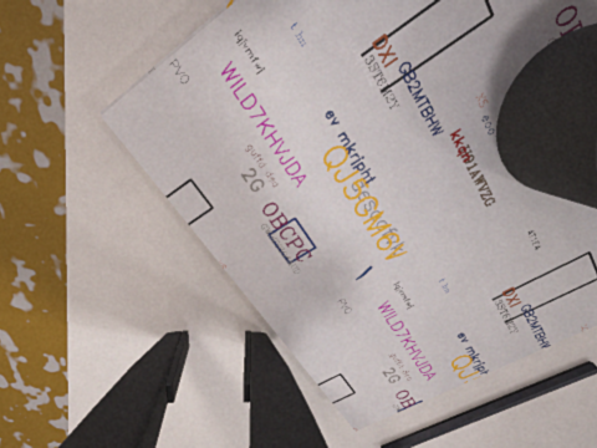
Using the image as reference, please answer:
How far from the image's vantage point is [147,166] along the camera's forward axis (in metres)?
0.075

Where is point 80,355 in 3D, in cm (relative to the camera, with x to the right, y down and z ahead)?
(-7.7, 4.6, 10.3)

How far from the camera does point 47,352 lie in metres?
0.103

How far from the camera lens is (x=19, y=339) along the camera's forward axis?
100mm

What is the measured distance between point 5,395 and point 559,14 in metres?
0.199

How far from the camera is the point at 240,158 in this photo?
0.251 feet

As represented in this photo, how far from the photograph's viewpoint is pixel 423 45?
7.2 centimetres

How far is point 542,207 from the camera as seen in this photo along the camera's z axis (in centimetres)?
8.7

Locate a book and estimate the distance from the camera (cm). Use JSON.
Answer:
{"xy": [382, 188], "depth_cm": 8.2}

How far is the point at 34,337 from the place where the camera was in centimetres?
10.0

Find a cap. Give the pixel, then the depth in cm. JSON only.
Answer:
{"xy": [590, 118], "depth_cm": 5.7}

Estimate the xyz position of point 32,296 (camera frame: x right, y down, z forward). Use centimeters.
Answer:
(-8.8, 2.4, 9.5)

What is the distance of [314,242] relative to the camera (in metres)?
0.085
